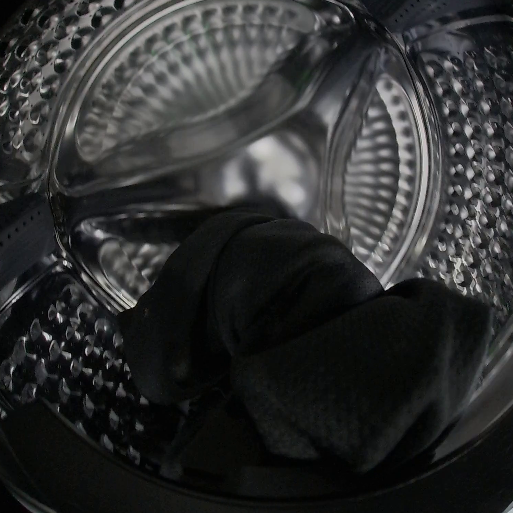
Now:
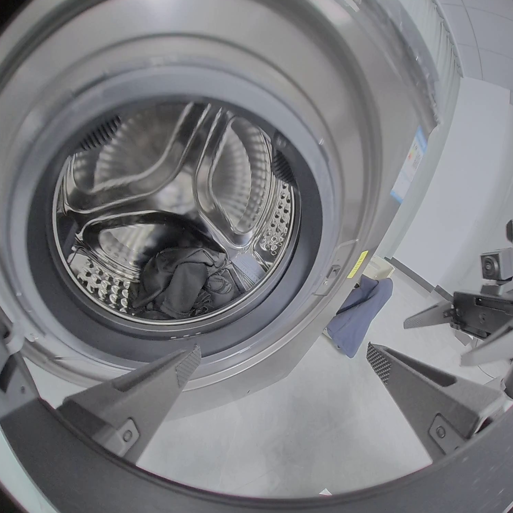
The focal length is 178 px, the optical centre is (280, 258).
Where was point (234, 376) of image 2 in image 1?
out of view
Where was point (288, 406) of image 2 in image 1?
out of view
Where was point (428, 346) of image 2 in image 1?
out of view
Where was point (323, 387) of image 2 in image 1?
out of view
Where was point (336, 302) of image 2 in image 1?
out of view
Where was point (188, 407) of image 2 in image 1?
out of view
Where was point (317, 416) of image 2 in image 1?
out of view
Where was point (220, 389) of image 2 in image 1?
out of view
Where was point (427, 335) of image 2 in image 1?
out of view
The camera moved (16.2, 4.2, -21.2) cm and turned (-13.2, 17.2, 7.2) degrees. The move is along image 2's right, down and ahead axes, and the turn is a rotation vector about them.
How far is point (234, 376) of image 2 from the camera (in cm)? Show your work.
Match in image 1: out of view, so can't triangulate
Depth: about 29.0 cm
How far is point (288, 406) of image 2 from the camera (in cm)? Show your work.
Match in image 1: out of view, so can't triangulate
Depth: about 44.7 cm
